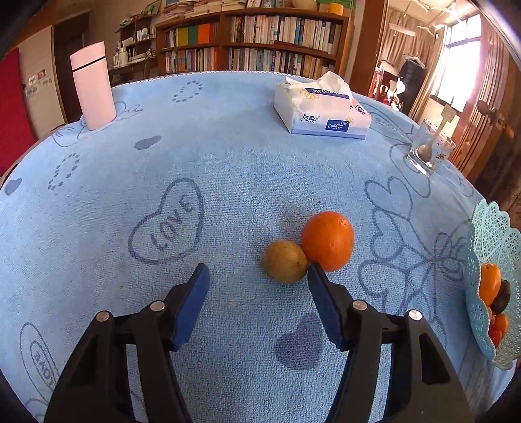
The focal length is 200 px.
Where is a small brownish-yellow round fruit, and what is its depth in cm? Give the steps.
Position in the image: (285, 262)
Edges: (264, 256), (307, 267)
Apparent size = sqrt((307 - 264)^2 + (267 - 256)^2) = 44 px
Physical size: about 2.7 cm
Distance from the camera = focal length * physical size / apparent size = 200 * 2.7 / 44 = 12.3 cm
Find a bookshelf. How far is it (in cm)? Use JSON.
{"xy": [221, 44], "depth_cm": 101.2}
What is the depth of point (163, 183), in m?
0.167
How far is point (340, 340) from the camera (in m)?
0.061
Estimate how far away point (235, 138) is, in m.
0.217
